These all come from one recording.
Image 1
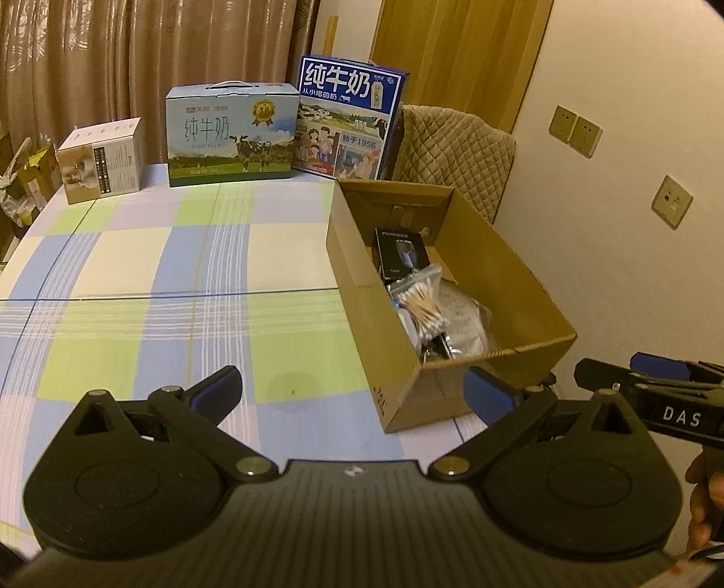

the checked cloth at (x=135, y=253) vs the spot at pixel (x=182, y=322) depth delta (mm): 71
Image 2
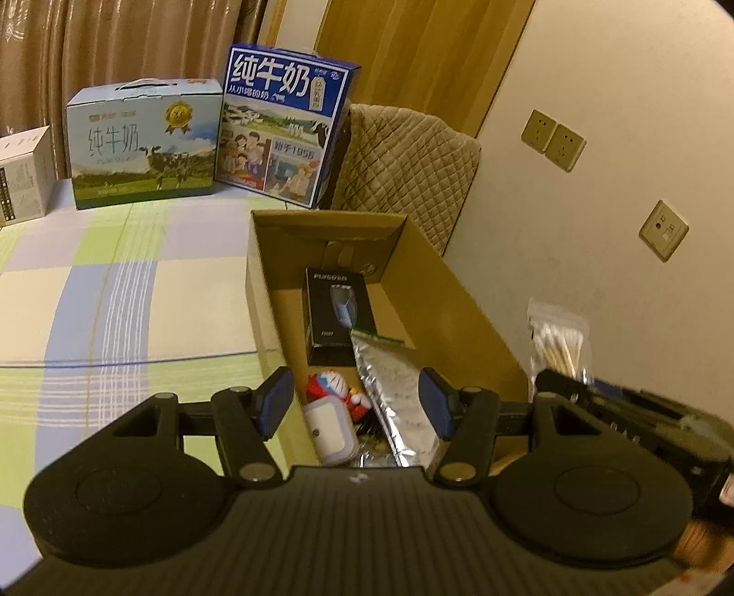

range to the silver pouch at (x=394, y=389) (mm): 329
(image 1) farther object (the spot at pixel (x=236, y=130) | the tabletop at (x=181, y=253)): spot at pixel (x=236, y=130)
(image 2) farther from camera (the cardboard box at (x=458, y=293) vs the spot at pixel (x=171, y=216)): spot at pixel (x=171, y=216)
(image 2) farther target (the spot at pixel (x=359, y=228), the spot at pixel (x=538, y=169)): spot at pixel (x=538, y=169)
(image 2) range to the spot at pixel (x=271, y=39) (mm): 768
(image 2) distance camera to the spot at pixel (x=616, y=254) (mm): 553
